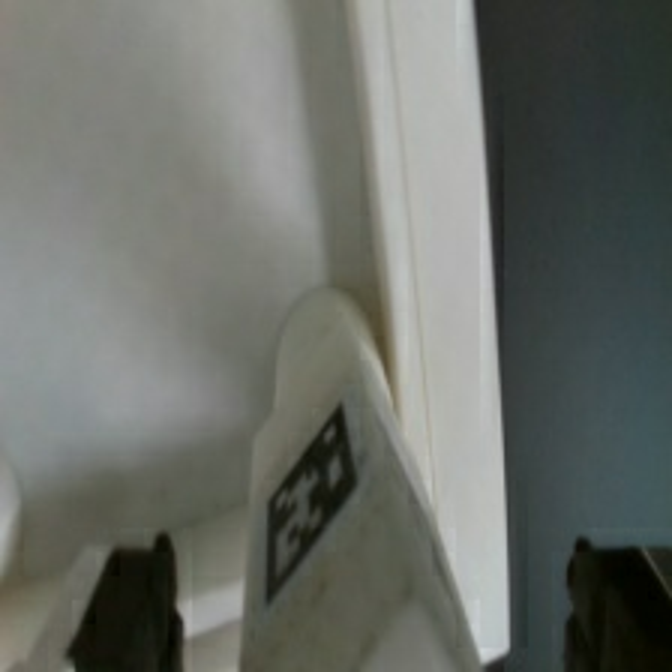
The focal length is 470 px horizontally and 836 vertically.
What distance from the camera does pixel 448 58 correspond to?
0.117 m

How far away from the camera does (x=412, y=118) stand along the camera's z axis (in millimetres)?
118

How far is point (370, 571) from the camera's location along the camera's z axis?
0.072 m

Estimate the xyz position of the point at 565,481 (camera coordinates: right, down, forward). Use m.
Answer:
(0.082, 0.031, 0.174)

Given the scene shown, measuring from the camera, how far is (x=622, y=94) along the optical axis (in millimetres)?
154

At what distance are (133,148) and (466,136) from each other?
0.095 meters

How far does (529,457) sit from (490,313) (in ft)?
0.191

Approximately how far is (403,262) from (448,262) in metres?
0.012

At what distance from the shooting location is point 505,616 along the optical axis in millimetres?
146

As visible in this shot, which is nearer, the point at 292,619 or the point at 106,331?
the point at 292,619

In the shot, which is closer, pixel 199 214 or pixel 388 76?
pixel 388 76

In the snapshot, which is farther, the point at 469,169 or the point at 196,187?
the point at 196,187

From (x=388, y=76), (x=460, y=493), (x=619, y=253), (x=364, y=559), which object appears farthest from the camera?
(x=619, y=253)

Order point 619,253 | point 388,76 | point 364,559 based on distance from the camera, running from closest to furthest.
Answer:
point 364,559 < point 388,76 < point 619,253

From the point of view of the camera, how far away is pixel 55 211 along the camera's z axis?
14.0 cm

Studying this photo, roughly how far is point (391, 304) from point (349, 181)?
31 mm

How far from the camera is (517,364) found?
0.165 m

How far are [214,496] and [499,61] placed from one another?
0.119m

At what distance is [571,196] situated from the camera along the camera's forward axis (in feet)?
0.516

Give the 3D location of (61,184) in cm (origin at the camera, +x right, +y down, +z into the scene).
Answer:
(-8.1, -2.4, 13.9)

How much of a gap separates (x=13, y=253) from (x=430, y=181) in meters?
0.121

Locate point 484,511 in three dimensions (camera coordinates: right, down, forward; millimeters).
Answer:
(42, 30, 139)

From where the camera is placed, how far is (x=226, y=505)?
0.509 feet
